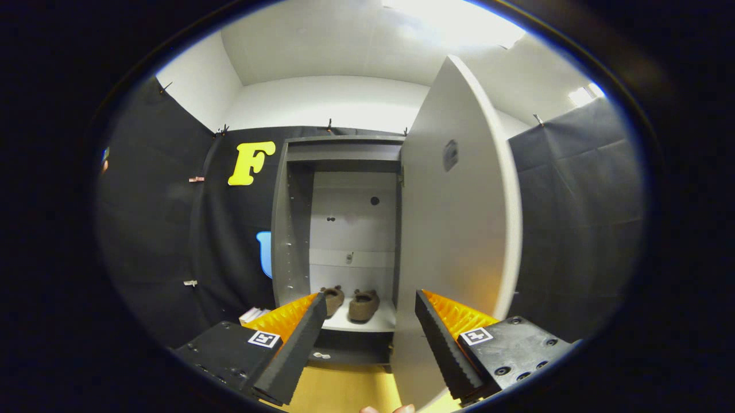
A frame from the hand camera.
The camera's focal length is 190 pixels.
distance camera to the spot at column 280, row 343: 0.063 meters
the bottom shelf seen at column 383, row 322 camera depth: 0.492 meters
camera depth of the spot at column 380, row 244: 0.730 meters
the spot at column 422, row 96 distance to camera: 1.220 meters
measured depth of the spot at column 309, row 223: 0.718 meters
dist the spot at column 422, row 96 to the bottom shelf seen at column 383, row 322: 1.707 meters
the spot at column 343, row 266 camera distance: 0.720 meters
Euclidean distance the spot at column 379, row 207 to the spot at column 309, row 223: 0.289 meters
